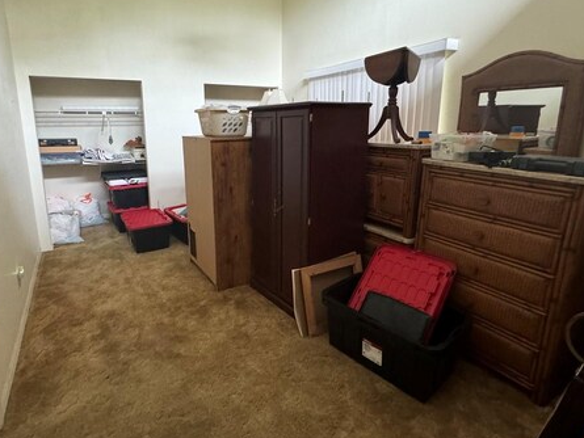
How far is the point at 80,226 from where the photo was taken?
395 cm

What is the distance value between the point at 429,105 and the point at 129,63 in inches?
125

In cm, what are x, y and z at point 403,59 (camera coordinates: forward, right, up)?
(226, 74, 110)

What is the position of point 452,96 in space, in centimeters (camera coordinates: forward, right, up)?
(270, 124, 99)

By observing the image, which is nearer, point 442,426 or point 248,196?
point 442,426

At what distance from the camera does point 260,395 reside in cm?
175

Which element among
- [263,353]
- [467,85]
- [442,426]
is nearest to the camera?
[442,426]

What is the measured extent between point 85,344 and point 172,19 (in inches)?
139

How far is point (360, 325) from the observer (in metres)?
1.91

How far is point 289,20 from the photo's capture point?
4.25 m

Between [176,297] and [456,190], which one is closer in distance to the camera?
[456,190]

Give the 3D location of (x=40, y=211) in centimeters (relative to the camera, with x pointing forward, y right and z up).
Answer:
(327, -273, 8)

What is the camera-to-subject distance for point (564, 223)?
158cm

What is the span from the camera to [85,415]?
156cm

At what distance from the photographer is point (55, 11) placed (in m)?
2.93

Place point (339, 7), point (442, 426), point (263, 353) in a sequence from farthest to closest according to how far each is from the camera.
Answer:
point (339, 7), point (263, 353), point (442, 426)

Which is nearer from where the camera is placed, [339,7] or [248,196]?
[248,196]

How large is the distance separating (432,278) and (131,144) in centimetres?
379

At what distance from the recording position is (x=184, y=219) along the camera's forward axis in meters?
3.50

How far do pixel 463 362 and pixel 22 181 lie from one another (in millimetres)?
3689

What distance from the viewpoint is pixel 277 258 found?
2420 mm

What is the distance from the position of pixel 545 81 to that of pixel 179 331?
279 cm

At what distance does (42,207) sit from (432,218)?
3728 millimetres
